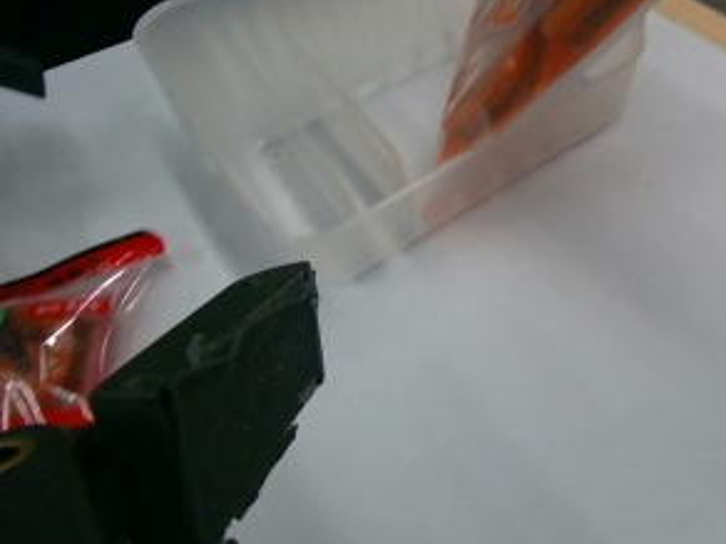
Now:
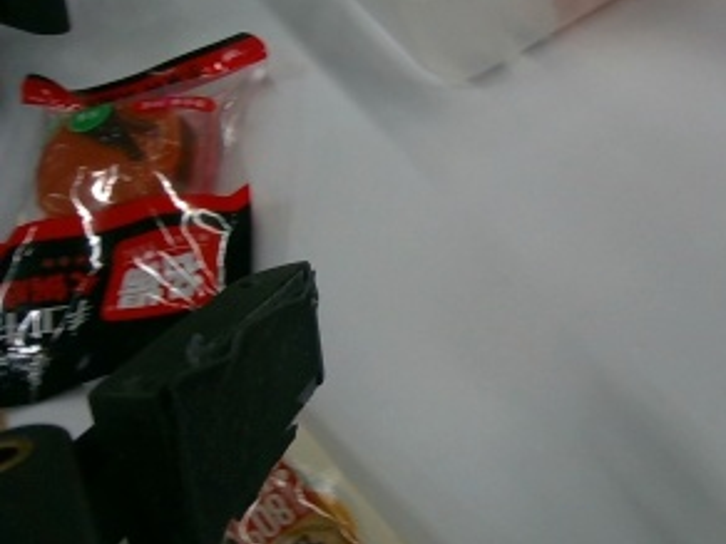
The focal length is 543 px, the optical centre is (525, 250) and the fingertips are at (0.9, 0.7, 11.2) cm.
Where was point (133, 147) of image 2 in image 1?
[25, 356]
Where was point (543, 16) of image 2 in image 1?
[414, 224]
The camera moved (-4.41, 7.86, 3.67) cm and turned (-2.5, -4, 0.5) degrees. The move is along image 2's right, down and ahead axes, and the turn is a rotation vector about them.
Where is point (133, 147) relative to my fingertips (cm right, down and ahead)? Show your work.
In image 1: (25, 356)
Lens distortion: small
With the camera's turn undone = (25, 356) rotated by (2.5, 4, -0.5) degrees = (95, 330)
Shift in y = 330 - 147 = 183 px
Pixels from centre = 330 - 250 = 80 px
Depth = (focal length × move down - pixels from centre × move ahead) / shift = (543 × 7.86 - 80 × 3.67) / 183 = (4267.98 - 293.6) / 183 = 3974.38 / 183 = 21.7 cm
Right of the camera ≈ -15.9 cm
Down from the camera ≈ -4.2 cm
From the fingertips = (right, down, depth) - fingertips = (-15.9, -4.2, 21.7) - (0.9, 0.7, 11.2) = (-16.8, -4.9, 10.5) cm
Between the fingers? no
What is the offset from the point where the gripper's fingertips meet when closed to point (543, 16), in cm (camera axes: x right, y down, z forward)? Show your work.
In image 1: (414, 224)
Lens distortion: small
With the camera's turn undone = (414, 224) rotated by (2.5, 4, -0.5) degrees = (452, 201)
Shift in y = 201 - 16 = 185 px
Pixels from centre = 201 - 250 = -49 px
Depth = (focal length × move down - pixels from centre × move ahead) / shift = (543 × 7.86 - (-49) × 3.67) / 185 = (4267.98 - (-179.83)) / 185 = 4447.81 / 185 = 24.0 cm
Right of the camera = (x - centre x) × depth / focal length = (543 - 525) × 24.0 / 543 = 0.8 cm
Down from the camera = (y - centre y) × depth / focal length = (16 - 250) × 24.0 / 543 = -10.3 cm
From the fingertips = (right, down, depth) - fingertips = (0.8, -10.3, 24.0) - (0.9, 0.7, 11.2) = (-0.1, -11.0, 12.8) cm
Between the fingers? no
